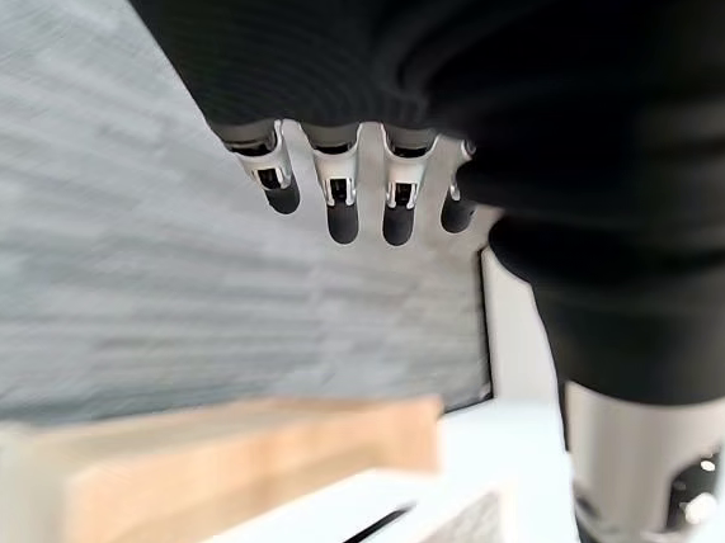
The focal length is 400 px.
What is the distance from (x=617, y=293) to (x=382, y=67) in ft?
0.135

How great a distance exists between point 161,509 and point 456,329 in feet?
3.917

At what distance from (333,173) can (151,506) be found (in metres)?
0.262

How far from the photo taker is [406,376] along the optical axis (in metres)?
1.096

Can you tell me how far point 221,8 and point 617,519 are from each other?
0.096 meters

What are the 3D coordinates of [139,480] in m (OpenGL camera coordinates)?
(-0.146, -0.138, -0.261)

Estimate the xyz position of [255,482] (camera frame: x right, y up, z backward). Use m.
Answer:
(-0.085, -0.169, -0.311)

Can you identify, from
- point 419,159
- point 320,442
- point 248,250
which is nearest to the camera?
point 419,159

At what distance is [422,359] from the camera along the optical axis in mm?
1171

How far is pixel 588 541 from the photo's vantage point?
7.0cm

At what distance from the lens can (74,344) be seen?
538mm

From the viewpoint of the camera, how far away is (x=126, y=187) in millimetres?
625

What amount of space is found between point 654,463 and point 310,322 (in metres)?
0.824

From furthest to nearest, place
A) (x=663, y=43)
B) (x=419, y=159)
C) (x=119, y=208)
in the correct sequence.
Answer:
(x=119, y=208) → (x=419, y=159) → (x=663, y=43)

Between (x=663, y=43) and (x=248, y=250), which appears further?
(x=248, y=250)

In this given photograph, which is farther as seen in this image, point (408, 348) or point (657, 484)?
point (408, 348)

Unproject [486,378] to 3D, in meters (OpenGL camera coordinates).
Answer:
(0.485, -0.419, -1.489)

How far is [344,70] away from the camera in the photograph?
0.175ft

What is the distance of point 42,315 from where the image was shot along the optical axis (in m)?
0.518

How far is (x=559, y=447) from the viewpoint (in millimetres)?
802

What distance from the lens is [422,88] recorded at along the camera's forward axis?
0.165 feet

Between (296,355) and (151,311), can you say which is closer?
(151,311)

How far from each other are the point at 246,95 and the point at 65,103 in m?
0.675
